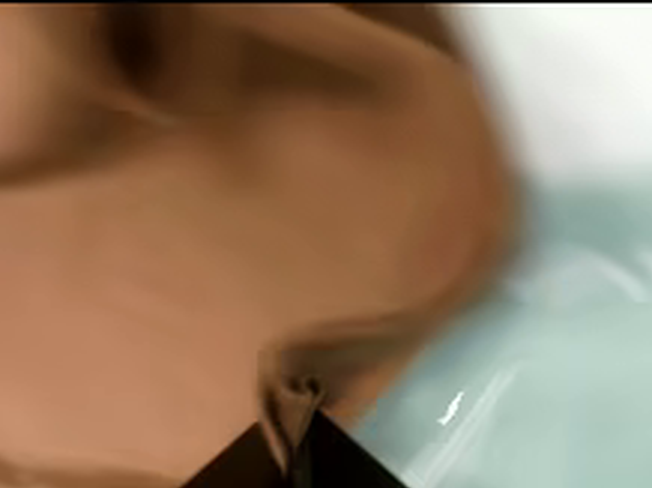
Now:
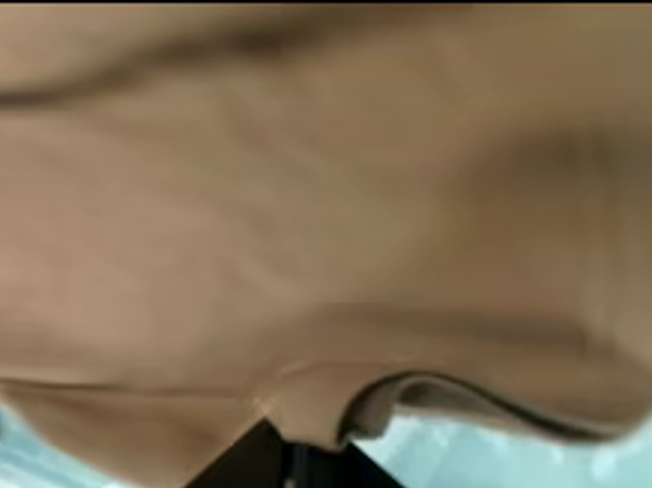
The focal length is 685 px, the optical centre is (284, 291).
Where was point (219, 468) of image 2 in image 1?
on the gripper
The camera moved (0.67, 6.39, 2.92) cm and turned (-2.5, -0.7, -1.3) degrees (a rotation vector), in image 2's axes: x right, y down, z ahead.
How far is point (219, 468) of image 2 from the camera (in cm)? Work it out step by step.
Same point in image 1: it moves with the camera, so can't triangulate
Depth ≈ 15.0 cm
